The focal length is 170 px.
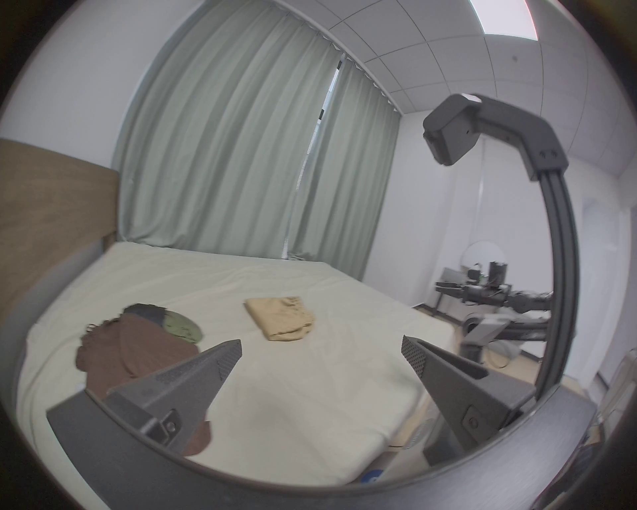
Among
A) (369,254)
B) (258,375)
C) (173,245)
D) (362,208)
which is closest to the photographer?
(258,375)

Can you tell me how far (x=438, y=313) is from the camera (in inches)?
88.24

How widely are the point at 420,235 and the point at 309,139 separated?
68.62 inches

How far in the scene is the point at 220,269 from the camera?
39.34 inches

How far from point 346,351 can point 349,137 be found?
2.029 meters

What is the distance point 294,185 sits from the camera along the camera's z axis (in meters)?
1.534

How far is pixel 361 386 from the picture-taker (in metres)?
0.419

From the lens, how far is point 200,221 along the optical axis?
1.165m

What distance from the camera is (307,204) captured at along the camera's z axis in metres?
1.714

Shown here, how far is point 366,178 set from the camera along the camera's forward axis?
2.048 metres

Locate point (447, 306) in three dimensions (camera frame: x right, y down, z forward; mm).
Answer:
(1950, 774, 2166)

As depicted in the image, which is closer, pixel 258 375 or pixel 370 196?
pixel 258 375

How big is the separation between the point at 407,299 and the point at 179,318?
2339 mm

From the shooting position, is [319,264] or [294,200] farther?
[319,264]

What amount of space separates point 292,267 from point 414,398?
50.51 inches

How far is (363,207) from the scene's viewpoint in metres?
2.142

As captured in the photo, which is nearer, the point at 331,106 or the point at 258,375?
the point at 258,375

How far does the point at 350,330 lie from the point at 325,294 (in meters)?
0.387

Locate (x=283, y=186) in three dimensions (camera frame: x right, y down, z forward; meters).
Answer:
(-0.315, -0.622, 1.491)

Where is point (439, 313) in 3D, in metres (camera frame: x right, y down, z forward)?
(1.854, 0.899, 2.232)

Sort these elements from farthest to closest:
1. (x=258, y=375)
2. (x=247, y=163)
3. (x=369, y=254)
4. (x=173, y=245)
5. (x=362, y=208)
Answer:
(x=369, y=254)
(x=362, y=208)
(x=247, y=163)
(x=173, y=245)
(x=258, y=375)

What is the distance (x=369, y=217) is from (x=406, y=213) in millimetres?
516

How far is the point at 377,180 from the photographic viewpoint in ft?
7.163
